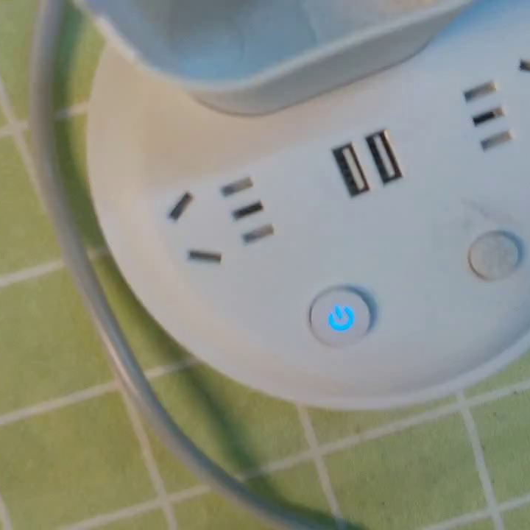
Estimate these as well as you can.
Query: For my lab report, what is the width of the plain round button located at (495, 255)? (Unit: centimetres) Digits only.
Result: 1.4
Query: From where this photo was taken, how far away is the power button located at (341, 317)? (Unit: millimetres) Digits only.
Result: 169
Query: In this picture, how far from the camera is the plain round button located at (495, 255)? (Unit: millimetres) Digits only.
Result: 170
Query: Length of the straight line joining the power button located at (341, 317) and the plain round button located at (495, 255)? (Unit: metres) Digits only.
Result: 0.042
